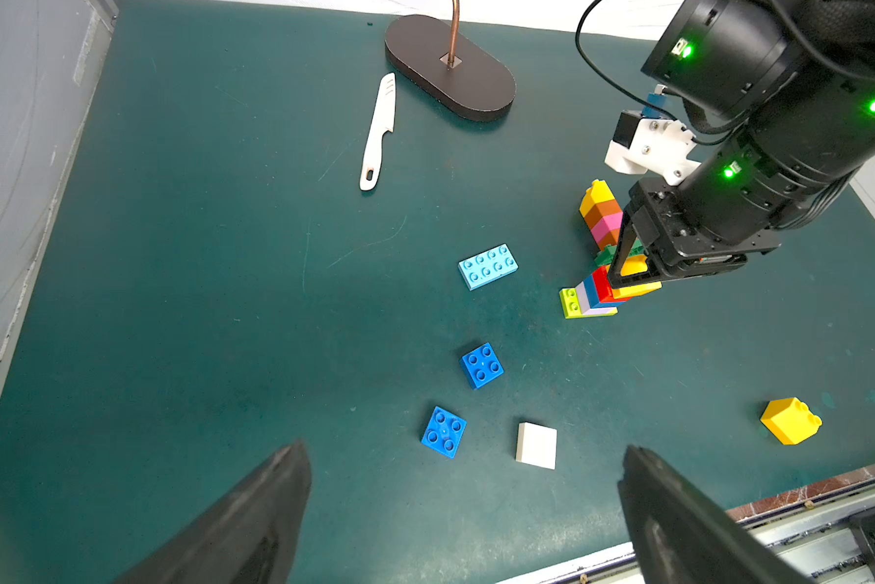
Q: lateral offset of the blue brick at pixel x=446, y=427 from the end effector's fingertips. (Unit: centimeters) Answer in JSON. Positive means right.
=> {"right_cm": -2}
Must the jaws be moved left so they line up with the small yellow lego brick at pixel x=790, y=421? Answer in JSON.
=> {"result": false}
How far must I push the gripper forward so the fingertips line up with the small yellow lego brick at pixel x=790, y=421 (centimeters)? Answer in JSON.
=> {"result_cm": 18}
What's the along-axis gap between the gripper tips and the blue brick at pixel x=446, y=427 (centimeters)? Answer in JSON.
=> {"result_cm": 15}
